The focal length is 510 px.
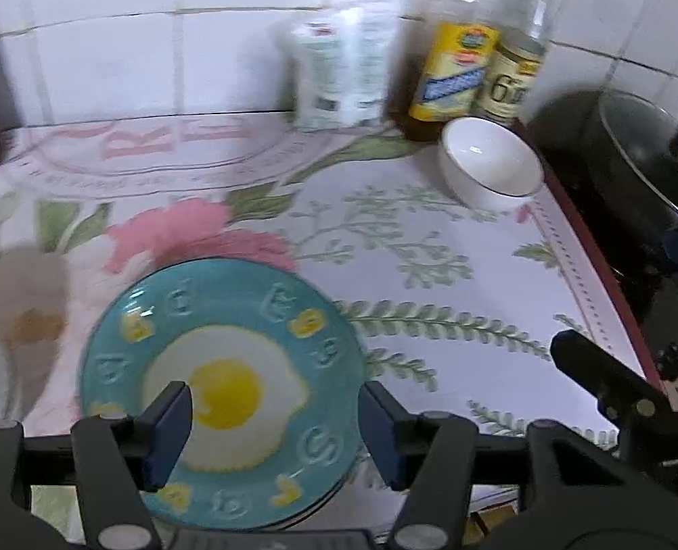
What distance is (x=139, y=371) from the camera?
1.096 ft

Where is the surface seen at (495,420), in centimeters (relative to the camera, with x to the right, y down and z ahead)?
(13.4, 12.1, 40.1)

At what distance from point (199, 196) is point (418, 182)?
0.233 meters

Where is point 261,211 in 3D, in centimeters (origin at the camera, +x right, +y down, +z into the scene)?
(-7.3, -6.1, 47.3)

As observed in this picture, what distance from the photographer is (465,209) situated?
21.09 inches

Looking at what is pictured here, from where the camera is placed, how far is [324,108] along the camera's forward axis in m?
0.519

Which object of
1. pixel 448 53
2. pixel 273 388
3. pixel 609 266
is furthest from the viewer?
pixel 609 266

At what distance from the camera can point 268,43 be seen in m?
0.491

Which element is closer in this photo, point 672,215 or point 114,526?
point 114,526

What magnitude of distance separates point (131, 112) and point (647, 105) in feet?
2.251

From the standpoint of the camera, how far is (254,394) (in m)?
0.350

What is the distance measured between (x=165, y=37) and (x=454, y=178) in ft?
1.065

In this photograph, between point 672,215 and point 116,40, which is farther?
point 672,215

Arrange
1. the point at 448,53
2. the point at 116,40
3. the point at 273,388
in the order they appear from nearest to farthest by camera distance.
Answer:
1. the point at 273,388
2. the point at 116,40
3. the point at 448,53

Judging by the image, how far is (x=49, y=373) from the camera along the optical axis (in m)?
0.338

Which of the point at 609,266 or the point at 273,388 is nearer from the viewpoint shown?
the point at 273,388

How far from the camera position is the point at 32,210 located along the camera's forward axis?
0.415 metres

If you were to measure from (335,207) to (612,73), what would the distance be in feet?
1.658

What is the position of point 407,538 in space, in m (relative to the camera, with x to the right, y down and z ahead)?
(0.010, 0.036, 0.062)

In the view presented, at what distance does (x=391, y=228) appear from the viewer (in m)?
0.495

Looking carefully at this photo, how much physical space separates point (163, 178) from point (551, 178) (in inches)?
18.43

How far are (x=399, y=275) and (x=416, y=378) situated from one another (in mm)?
102

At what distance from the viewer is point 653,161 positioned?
0.531 m
